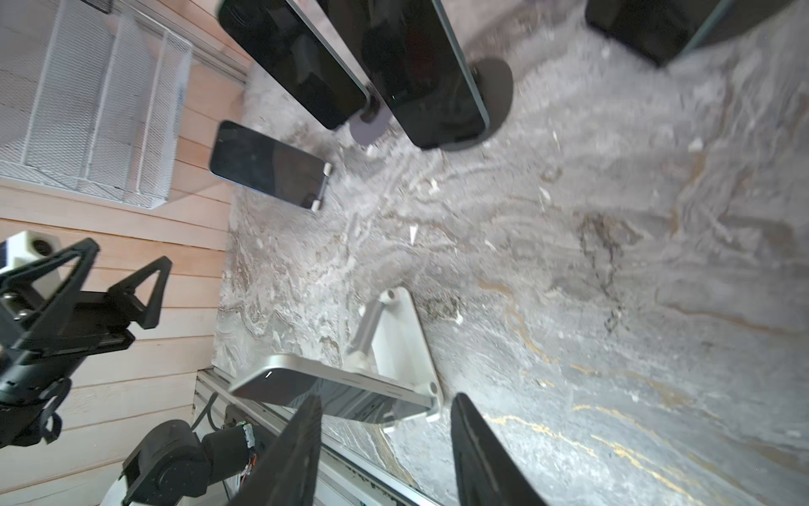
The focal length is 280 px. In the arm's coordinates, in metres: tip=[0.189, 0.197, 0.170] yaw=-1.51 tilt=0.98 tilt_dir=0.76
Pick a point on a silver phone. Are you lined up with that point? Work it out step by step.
Silver phone: at (358, 397)
Going straight down, the gripper lands at: (529, 357)
Offset right in the picture ≈ -0.092 m
Offset up in the picture ≈ -0.025 m
Picture right, in the arm's axes = (cos(yaw), sin(yaw)) = (cos(-1.51), sin(-1.51)) = (0.061, -0.998)
Picture up, in the arm's axes = (-sin(yaw), cos(yaw)) = (0.998, 0.061)
Move = offset right × picture right + offset up × picture up = -0.092 × (0.061, -0.998) + (-0.025) × (0.998, 0.061) = (-0.031, 0.090) m
Goal = tip + move = (0.189, 0.197) + (-0.031, 0.090) = (0.158, 0.287) m
Length of the move = √((-0.031)² + 0.090²) = 0.095 m
Lined up (within 0.02 m)? 0.095 ≥ 0.02, so no
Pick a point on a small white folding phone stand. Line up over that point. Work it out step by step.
Small white folding phone stand: at (389, 332)
Going straight down, the gripper lands at: (529, 357)
Offset right in the picture ≈ -0.133 m
Offset up in the picture ≈ 0.012 m
Picture right, in the arm's axes = (cos(yaw), sin(yaw)) = (cos(-1.51), sin(-1.51)) = (0.061, -0.998)
Picture up, in the arm's axes = (-sin(yaw), cos(yaw)) = (0.998, 0.061)
Move = offset right × picture right + offset up × picture up = -0.133 × (0.061, -0.998) + 0.012 × (0.998, 0.061) = (0.004, 0.133) m
Goal = tip + move = (0.189, 0.197) + (0.004, 0.133) = (0.193, 0.330) m
Length of the move = √(0.004² + 0.133²) = 0.133 m
Lined up before moving (within 0.02 m)? 0.133 ≥ 0.02, so no
